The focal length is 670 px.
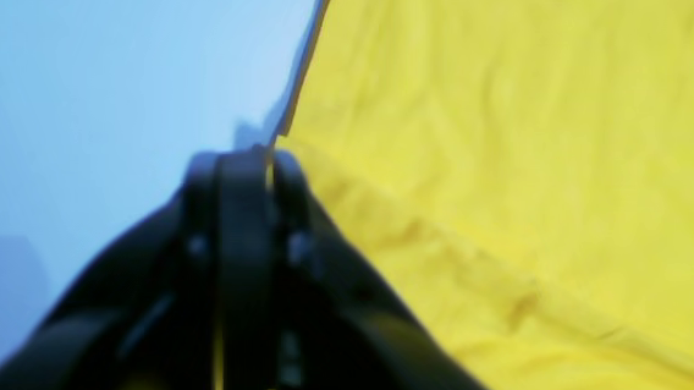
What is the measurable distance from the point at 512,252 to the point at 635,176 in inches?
2.29

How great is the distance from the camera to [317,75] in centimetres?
23.2

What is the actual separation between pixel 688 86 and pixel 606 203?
57 mm

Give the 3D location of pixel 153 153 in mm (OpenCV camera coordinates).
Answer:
(-65, -14, 215)

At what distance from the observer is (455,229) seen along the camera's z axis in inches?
9.62

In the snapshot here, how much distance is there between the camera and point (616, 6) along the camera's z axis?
0.269m

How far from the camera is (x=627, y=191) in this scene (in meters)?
0.267

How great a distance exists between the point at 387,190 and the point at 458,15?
2.72 inches

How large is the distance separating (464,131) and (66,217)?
142 millimetres

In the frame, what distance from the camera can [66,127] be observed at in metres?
0.208

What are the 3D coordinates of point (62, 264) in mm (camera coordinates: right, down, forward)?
(-93, 23, 206)

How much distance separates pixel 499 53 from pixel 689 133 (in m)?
0.082

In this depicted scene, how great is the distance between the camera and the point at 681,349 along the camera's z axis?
0.890 ft

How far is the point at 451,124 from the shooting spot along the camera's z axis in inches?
9.69

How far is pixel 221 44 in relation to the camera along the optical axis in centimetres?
22.4

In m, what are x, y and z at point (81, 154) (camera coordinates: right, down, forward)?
(-0.088, -0.013, 0.209)

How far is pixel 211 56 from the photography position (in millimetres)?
223

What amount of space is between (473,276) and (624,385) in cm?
7.2
